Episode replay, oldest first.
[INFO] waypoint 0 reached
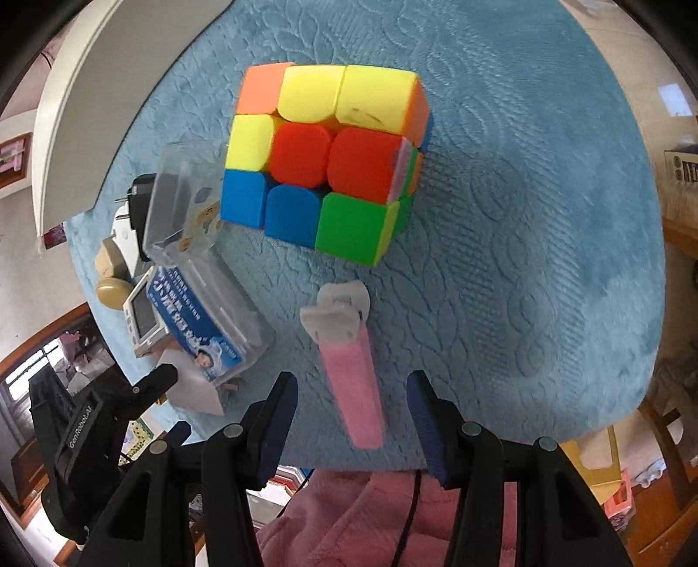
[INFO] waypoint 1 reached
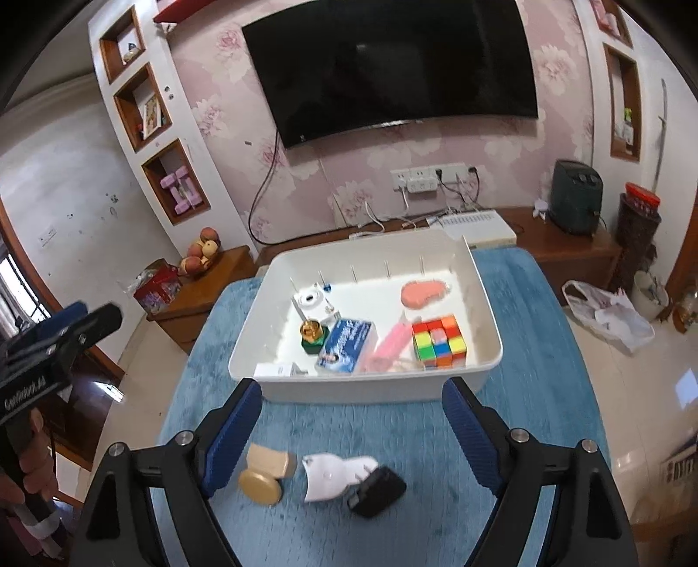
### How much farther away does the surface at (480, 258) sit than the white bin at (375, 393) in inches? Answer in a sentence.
The surface at (480, 258) is farther from the camera than the white bin at (375, 393) by 6.3in.

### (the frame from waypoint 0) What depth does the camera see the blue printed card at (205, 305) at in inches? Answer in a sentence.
In camera coordinates, the blue printed card at (205, 305) has a depth of 5.1in.

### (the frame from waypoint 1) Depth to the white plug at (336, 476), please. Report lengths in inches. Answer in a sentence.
The camera sees the white plug at (336, 476) at a depth of 9.6in.

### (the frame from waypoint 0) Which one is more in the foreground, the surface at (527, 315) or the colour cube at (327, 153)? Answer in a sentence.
Looking at the surface at (527, 315) and the colour cube at (327, 153), what sits nearer the lens is the colour cube at (327, 153).

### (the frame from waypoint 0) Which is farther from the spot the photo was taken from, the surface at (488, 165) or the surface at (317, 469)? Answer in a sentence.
Between the surface at (317, 469) and the surface at (488, 165), the one that lies farther from the camera is the surface at (317, 469).

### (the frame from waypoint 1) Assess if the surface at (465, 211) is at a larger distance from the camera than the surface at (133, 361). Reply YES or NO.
NO

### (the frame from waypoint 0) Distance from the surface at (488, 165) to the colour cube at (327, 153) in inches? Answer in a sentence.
Measured in 3D, the distance from the colour cube at (327, 153) to the surface at (488, 165) is 2.8in.

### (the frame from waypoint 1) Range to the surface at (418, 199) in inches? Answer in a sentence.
The distance between the camera and the surface at (418, 199) comes out to 43.0in.

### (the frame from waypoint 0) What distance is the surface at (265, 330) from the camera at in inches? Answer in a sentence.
Measured from the camera, the surface at (265, 330) is 6.1in away.

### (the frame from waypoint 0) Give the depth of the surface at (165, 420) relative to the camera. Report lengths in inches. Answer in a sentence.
The surface at (165, 420) appears at a camera distance of 12.7in.

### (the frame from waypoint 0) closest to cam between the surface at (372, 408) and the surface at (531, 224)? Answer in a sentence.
Measured from the camera, the closer of the surface at (372, 408) and the surface at (531, 224) is the surface at (531, 224).

